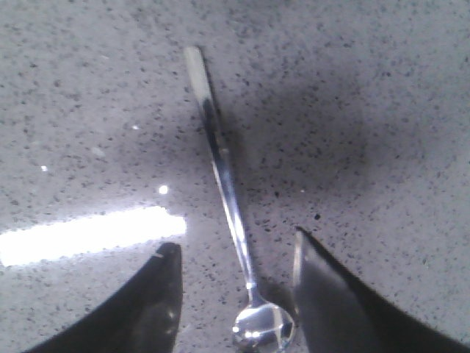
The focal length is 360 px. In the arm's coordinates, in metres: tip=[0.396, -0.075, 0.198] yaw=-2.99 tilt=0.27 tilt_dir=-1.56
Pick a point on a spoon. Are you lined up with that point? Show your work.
Spoon: at (263, 326)
Spot straight below the gripper: (234, 213)
Gap right in the picture: about 0.015 m
Gap up in the picture: about -0.068 m
Picture right, in the arm's axes = (cos(yaw), sin(yaw)) = (cos(-2.99), sin(-2.99)) = (-0.989, -0.151)
Picture up, in the arm's axes = (-sin(yaw), cos(yaw)) = (0.151, -0.989)
Move = gap right * picture right + gap up * picture up = 0.015 * (-0.989, -0.151) + (-0.068) * (0.151, -0.989) = (-0.025, 0.065) m
New position = tip + move = (0.396, -0.075) + (-0.025, 0.065) = (0.371, -0.010) m
Length of the move = sqrt((-0.025)^2 + 0.065^2) = 0.070 m
Lined up (within 0.02 m)? 0.070 >= 0.02, so no
